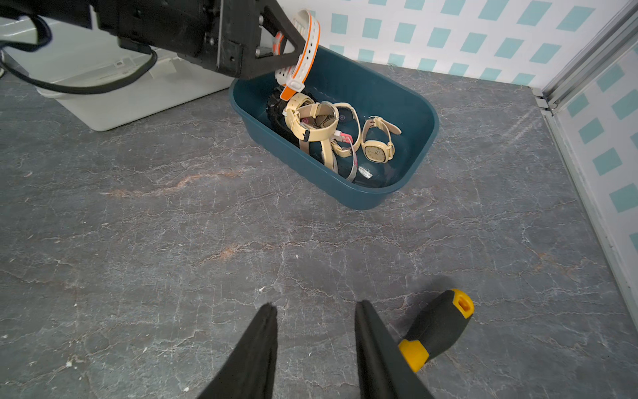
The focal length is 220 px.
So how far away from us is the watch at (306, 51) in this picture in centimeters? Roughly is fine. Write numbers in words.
Twenty-two centimetres.
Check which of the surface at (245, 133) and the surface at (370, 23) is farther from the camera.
The surface at (370, 23).
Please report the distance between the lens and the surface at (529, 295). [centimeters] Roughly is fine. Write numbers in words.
Twenty-four centimetres.
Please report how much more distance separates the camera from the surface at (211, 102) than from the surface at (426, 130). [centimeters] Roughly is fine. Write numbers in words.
Eight centimetres.
